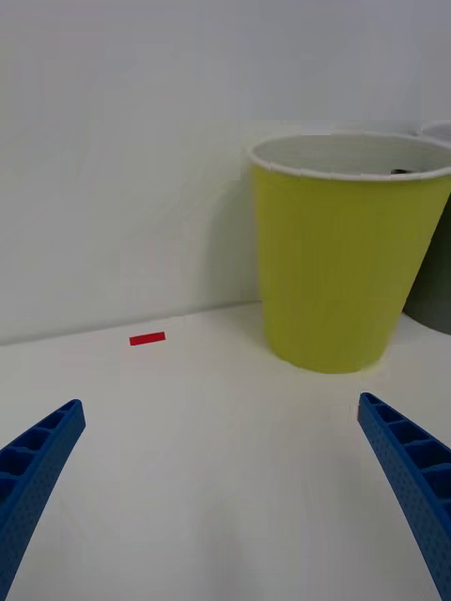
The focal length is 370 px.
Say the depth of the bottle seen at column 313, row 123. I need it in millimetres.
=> bottle not visible
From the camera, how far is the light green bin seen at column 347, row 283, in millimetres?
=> 348 millimetres
